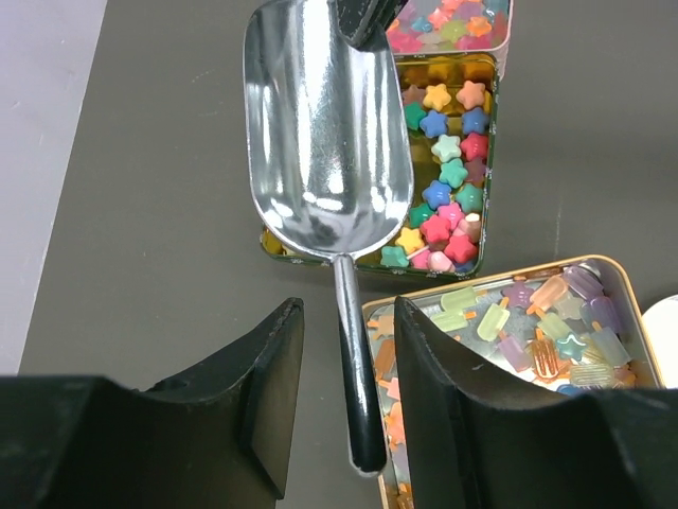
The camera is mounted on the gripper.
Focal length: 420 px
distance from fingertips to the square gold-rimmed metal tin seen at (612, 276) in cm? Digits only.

21.1

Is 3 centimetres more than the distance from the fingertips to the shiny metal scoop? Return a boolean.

false

